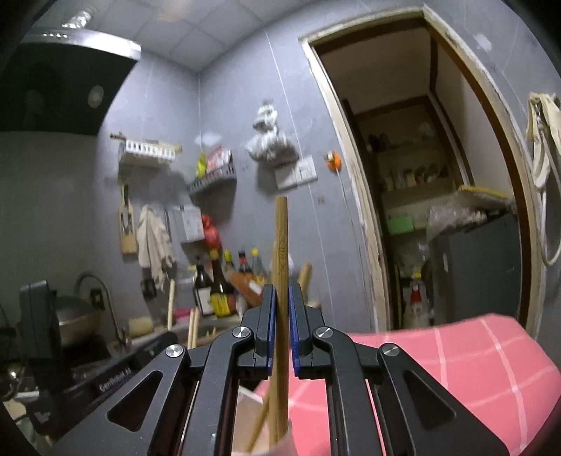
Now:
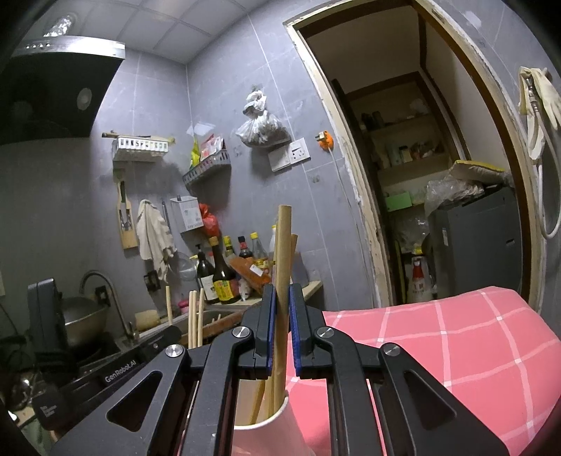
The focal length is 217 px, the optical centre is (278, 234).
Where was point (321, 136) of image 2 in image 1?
[329, 156]
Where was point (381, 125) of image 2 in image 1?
[387, 147]
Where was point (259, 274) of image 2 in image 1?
[258, 291]
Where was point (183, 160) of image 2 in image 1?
[189, 170]
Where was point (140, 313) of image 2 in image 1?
[134, 319]
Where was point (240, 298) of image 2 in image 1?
[237, 314]
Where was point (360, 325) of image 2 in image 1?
hidden
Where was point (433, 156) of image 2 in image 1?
[437, 181]
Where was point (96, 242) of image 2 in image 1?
[95, 243]
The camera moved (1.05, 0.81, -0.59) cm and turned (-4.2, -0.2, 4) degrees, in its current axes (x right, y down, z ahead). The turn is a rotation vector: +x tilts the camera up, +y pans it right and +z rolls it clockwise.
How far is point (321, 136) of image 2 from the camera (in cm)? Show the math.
Match in image 1: (329, 156)
Lens distortion: too large to triangulate
Depth by eye ≈ 71.4 cm
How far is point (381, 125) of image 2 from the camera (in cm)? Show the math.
Match in image 1: (387, 147)
Lens distortion: too large to triangulate
Depth by eye ≈ 168.0 cm
